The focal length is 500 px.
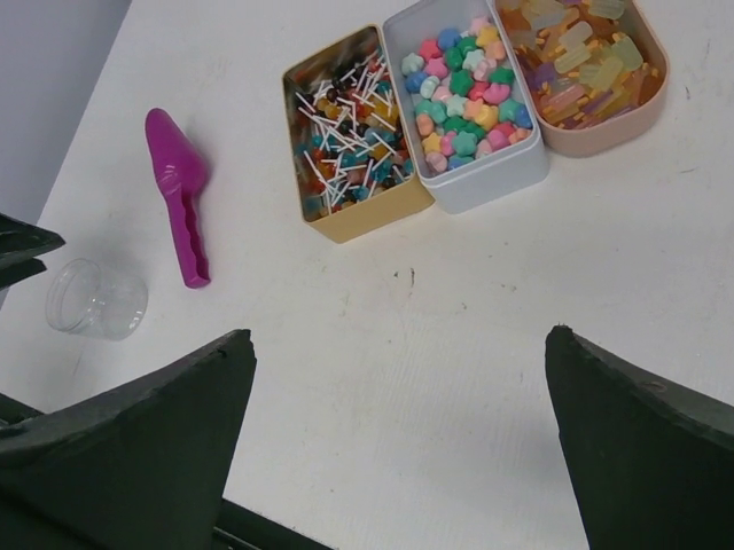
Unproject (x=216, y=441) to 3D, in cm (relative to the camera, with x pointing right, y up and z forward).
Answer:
(-3.6, -4.0, 12.2)

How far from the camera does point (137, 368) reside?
1.843ft

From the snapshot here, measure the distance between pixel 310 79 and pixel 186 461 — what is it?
49.3 cm

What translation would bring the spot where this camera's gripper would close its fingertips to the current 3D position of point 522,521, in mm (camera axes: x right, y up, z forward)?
(99, -154, 188)

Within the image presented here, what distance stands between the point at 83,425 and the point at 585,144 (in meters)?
0.39

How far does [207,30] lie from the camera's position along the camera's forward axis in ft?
2.31

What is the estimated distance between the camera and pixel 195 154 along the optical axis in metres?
0.58

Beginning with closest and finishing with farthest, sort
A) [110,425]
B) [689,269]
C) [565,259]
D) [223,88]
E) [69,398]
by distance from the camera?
[110,425], [689,269], [565,259], [69,398], [223,88]

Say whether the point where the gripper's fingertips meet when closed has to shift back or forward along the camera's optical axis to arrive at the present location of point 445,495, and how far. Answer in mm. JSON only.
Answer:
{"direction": "forward", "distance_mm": 218}

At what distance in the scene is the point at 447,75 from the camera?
0.47m

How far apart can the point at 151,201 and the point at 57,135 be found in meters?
0.29

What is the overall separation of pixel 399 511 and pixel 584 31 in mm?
415

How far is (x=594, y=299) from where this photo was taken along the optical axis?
0.36 m

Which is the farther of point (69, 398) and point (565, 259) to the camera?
point (69, 398)

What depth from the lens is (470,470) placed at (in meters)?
0.36

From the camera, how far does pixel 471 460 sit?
36.6 cm

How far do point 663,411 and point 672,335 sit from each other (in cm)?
29.4

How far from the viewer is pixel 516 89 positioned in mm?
433

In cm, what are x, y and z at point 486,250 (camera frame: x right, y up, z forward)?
(10.2, 2.1, 41.2)

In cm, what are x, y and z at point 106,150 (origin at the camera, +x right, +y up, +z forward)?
(-36.8, 17.6, 72.7)

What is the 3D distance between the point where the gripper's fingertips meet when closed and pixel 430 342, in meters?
0.27

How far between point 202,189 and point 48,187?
14.02 inches

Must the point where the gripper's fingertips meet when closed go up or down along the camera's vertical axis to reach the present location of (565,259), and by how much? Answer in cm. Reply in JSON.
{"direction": "up", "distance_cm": 3.1}

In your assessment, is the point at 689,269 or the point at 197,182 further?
the point at 197,182

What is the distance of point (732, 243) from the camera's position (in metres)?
0.33

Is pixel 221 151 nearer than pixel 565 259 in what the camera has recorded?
No

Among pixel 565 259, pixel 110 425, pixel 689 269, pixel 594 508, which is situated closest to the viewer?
pixel 110 425
